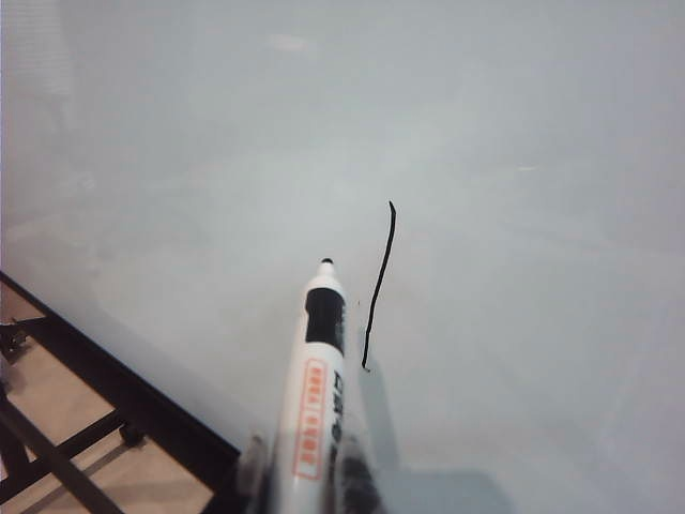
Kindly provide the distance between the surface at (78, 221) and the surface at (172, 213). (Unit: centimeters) Looks like 17.0 centimeters.
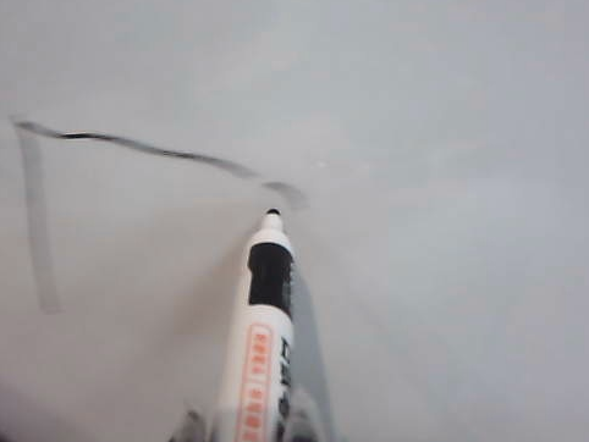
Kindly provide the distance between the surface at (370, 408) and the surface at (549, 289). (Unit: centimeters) Looks like 8.5 centimeters.
